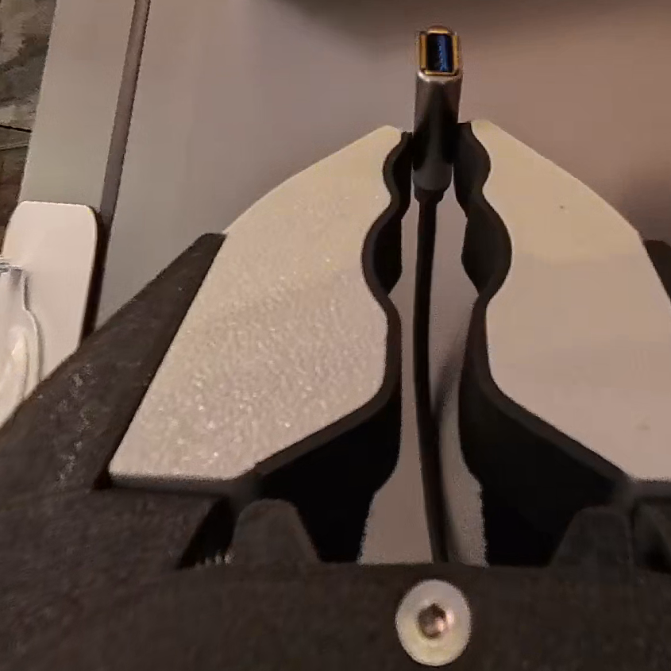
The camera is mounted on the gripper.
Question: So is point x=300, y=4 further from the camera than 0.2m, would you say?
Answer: yes

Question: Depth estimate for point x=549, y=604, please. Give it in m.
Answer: approx. 0.055m

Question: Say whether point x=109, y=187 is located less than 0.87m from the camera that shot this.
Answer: yes

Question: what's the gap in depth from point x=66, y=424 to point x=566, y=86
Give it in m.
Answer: approx. 0.085m

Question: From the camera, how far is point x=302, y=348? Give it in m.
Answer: approx. 0.081m

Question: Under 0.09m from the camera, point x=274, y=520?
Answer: yes

